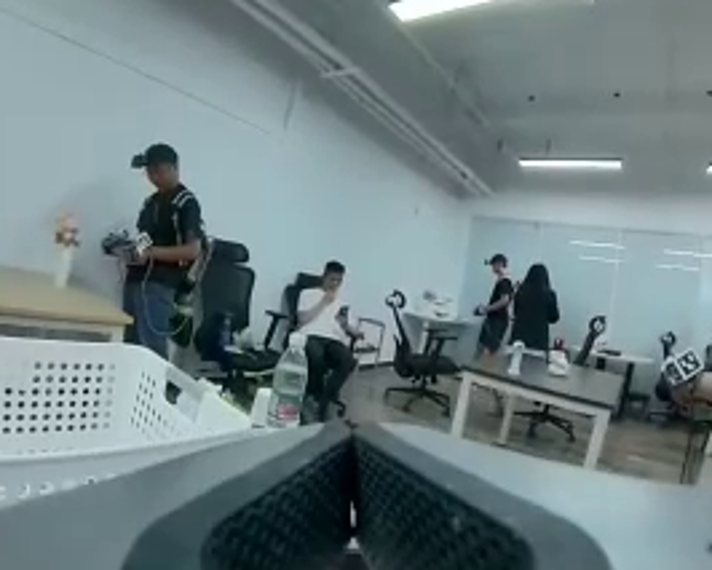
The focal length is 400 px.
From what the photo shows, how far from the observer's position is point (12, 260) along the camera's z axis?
6.364 ft

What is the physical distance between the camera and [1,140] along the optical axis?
1739mm

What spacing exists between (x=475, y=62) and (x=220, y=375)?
4043 millimetres

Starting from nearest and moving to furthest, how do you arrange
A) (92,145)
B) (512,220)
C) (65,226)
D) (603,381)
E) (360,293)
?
(65,226)
(92,145)
(603,381)
(360,293)
(512,220)

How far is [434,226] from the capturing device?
5.708 meters

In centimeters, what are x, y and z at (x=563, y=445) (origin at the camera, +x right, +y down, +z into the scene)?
(185.8, 149.4, 340.3)

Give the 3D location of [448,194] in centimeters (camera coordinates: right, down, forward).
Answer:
(141.2, -136.3, 593.9)

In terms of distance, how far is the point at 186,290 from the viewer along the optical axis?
2389mm

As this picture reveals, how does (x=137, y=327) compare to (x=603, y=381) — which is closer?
(x=137, y=327)

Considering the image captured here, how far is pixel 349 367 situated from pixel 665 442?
10.969 feet

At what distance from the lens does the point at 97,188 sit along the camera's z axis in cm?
226.8

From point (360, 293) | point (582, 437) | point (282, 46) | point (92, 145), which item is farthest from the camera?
point (360, 293)

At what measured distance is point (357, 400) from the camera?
3583 mm

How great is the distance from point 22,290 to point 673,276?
624.5 cm

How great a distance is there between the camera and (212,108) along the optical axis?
9.111 feet

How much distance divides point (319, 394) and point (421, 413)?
103.1 cm

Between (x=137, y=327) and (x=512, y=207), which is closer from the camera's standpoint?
(x=137, y=327)

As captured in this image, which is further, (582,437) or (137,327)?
(582,437)

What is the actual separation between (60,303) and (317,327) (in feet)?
6.830

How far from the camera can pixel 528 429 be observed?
3.695m

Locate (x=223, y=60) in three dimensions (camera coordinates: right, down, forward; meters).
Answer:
(-1.044, -1.738, 2.750)

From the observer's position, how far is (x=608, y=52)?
3212 mm

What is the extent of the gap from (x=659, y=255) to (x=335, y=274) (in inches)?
166.03
